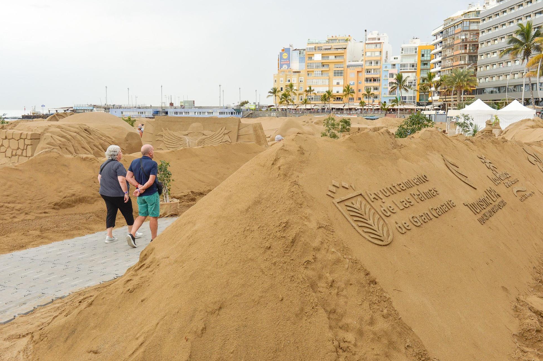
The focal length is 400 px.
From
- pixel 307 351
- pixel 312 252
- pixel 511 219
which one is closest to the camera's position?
pixel 307 351

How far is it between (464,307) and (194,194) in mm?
8307

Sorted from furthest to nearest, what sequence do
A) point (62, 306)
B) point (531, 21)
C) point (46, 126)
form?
point (531, 21), point (46, 126), point (62, 306)

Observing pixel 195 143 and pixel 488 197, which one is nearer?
pixel 488 197

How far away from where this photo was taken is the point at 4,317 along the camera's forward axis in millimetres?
3893

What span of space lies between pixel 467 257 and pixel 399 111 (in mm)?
51698

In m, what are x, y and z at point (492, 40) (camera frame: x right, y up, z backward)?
(25.56, 16.13, -46.00)

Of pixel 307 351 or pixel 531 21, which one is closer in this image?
pixel 307 351

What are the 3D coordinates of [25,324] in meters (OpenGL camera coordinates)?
(-2.27, -1.33, -3.66)

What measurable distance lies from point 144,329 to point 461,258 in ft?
10.5

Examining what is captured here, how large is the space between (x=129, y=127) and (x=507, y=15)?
43.1 meters

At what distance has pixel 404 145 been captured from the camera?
561cm

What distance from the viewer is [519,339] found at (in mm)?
3671

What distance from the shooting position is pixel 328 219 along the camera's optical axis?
354 cm

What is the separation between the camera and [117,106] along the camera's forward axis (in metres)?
68.1

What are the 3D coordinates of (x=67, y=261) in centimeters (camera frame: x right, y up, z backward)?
(-283, -112, -550)

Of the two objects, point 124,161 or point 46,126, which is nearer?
point 124,161

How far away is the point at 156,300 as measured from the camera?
120 inches

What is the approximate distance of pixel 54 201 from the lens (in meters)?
8.66

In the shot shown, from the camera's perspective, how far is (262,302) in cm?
289

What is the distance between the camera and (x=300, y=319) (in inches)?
111

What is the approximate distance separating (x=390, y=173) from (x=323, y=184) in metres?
1.21

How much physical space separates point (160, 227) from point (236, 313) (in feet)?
15.6
